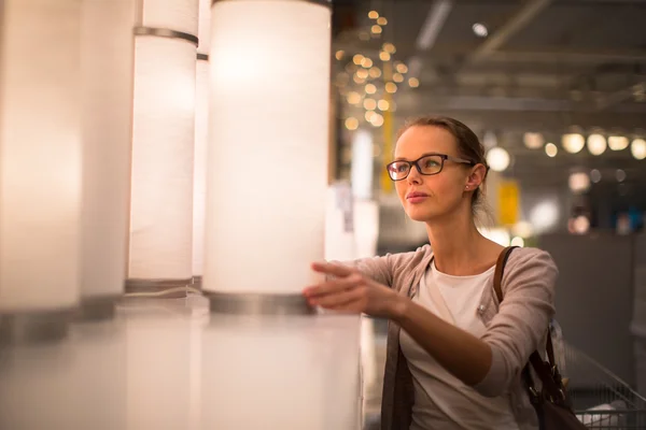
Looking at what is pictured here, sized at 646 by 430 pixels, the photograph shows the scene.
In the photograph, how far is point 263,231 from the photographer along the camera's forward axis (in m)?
1.02

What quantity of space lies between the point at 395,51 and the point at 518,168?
17.3m

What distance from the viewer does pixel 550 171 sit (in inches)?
1027

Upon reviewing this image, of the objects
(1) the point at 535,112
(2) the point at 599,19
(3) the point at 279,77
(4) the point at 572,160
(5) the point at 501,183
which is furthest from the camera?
(4) the point at 572,160

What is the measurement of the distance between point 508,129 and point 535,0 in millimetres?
10551

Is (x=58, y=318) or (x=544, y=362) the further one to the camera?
(x=544, y=362)

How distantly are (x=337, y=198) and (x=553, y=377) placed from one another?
6.17 feet

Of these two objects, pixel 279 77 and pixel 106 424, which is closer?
pixel 106 424

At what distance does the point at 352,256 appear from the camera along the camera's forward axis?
10.9 ft

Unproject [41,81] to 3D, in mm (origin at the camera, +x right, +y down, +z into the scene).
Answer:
(-293, -139, 704)

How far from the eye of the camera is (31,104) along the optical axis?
698 mm

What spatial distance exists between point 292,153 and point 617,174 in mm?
26952

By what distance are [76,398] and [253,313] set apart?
0.38 meters

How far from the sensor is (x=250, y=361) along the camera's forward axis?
88 centimetres

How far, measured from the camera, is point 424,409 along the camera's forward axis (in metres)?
1.69

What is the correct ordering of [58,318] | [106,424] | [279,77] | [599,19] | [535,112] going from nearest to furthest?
[106,424]
[58,318]
[279,77]
[599,19]
[535,112]

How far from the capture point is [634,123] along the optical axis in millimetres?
14570

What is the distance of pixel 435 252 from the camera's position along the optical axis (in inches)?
71.3

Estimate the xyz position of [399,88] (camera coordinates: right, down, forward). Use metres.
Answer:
(1.46, -2.41, 12.88)

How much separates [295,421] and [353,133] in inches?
459

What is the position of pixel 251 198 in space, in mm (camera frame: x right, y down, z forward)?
(-109, -25, 1028)

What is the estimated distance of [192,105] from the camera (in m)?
1.47

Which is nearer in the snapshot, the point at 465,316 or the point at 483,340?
the point at 483,340
